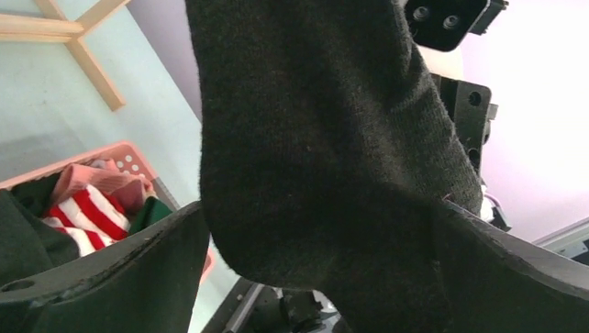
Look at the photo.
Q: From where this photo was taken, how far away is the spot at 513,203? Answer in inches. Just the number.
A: 33.7
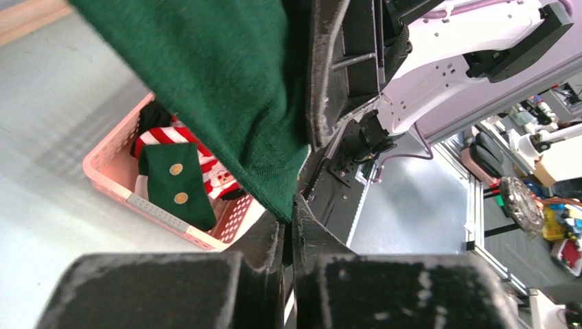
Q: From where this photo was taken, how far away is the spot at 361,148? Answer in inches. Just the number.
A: 26.6
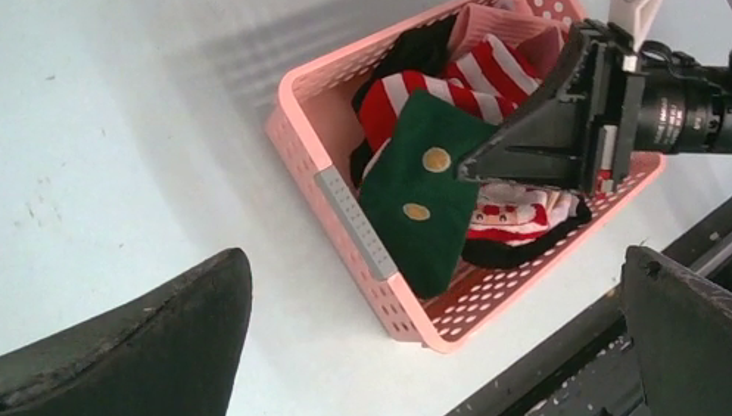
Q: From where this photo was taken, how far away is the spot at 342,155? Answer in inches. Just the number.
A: 19.4
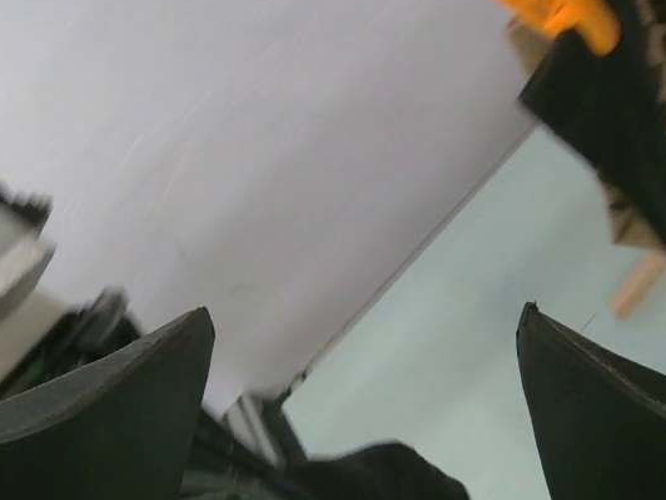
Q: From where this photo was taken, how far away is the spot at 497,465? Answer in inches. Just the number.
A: 18.8
